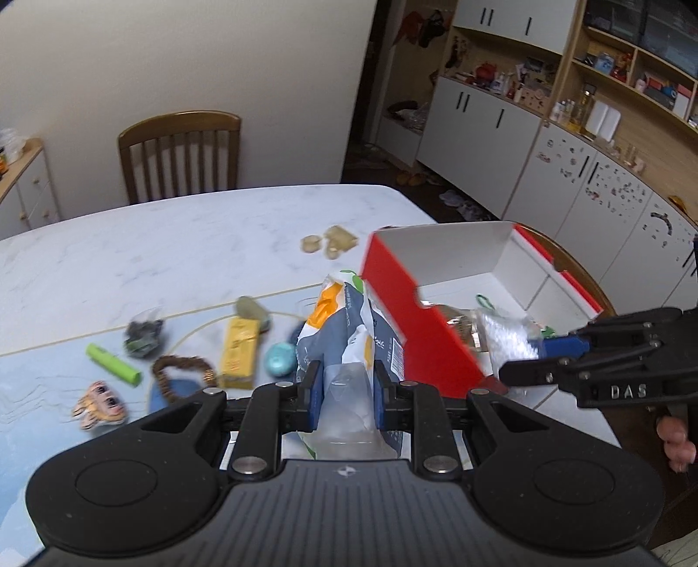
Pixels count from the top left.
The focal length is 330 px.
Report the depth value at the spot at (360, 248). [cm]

Approximately 52.8 cm.

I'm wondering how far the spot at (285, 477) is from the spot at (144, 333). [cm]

Just about 31.1 cm.

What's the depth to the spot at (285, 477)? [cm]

About 5.6 cm.

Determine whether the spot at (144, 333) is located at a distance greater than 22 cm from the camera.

Yes

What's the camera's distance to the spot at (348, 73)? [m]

It's about 1.135 m away.

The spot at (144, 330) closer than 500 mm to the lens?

Yes

